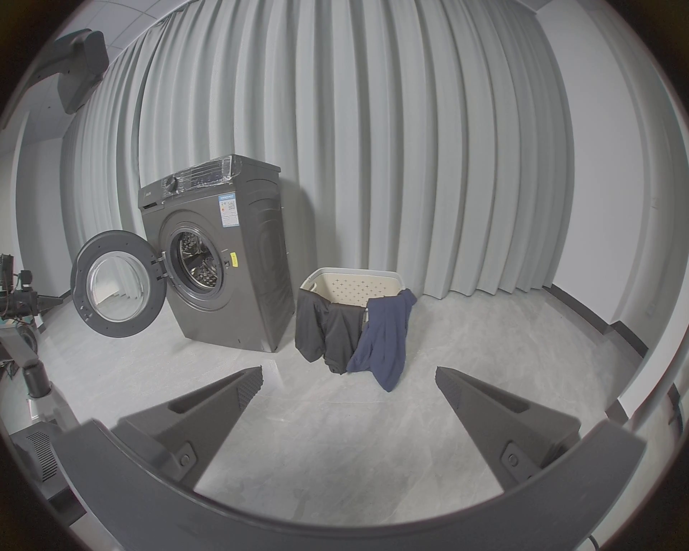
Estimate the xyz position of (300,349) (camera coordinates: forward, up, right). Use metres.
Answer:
(0.695, -0.296, -0.173)

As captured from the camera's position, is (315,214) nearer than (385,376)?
No

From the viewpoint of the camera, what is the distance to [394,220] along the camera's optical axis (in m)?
1.021

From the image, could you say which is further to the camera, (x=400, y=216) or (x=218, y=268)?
(x=400, y=216)

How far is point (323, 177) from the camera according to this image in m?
0.935

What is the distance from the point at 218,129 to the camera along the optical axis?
797 millimetres

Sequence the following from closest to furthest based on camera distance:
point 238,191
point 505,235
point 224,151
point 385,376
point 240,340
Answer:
1. point 238,191
2. point 385,376
3. point 240,340
4. point 224,151
5. point 505,235

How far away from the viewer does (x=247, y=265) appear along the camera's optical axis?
625mm

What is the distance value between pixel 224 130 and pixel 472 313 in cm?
193.3

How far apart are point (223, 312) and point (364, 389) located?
2.216ft

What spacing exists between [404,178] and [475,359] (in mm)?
1021

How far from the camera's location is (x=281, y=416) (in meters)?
0.544

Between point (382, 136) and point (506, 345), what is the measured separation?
130.0 cm

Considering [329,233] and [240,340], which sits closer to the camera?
[240,340]

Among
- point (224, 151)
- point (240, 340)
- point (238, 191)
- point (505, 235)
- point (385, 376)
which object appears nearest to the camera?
point (238, 191)

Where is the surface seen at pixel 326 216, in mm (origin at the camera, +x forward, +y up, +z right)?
(1029, 335, -107)

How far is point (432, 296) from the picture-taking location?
1.229m

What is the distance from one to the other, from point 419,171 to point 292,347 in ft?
3.776

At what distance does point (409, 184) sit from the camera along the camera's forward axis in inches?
37.89

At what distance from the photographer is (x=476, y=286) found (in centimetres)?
118.7

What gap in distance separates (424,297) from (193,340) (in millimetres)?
1512

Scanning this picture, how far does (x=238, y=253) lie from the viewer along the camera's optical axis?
608mm

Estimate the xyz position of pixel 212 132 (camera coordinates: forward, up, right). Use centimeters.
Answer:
(80.1, 86.5, -80.3)
